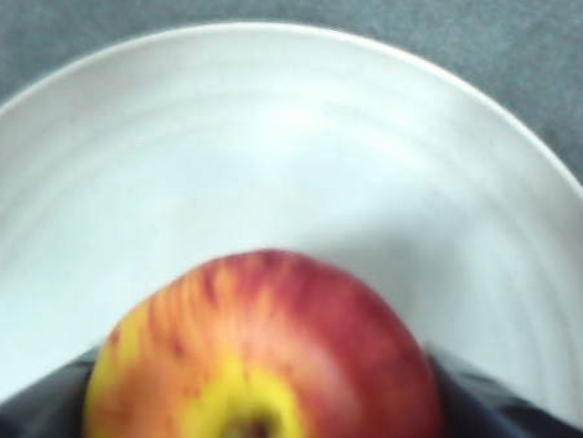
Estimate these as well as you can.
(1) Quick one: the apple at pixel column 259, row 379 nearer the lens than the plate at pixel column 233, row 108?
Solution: yes
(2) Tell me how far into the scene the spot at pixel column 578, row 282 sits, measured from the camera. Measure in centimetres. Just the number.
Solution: 15
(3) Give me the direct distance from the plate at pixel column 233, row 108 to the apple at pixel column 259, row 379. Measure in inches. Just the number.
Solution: 4
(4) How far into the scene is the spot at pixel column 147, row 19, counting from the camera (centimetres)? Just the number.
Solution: 19
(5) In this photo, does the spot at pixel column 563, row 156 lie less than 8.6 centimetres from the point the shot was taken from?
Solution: no
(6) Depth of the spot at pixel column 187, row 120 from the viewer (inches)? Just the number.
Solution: 7
